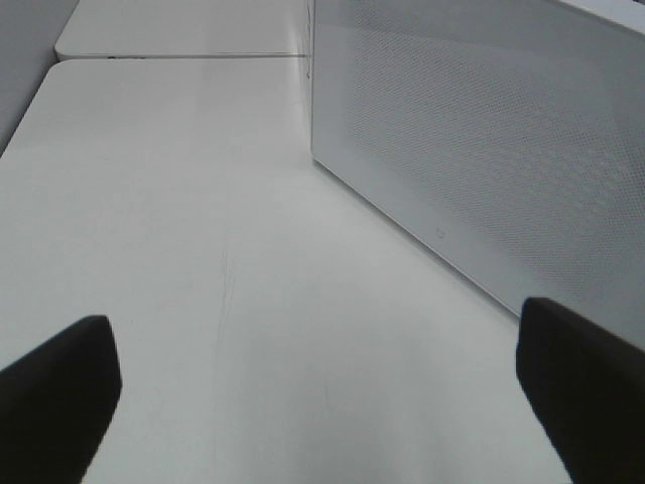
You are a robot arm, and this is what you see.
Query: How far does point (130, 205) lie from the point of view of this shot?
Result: Approx. 50.9 cm.
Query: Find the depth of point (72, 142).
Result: Approx. 57.2 cm.
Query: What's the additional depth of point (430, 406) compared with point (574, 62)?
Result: Approx. 9.9 cm.
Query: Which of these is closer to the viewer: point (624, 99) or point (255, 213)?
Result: Point (624, 99).
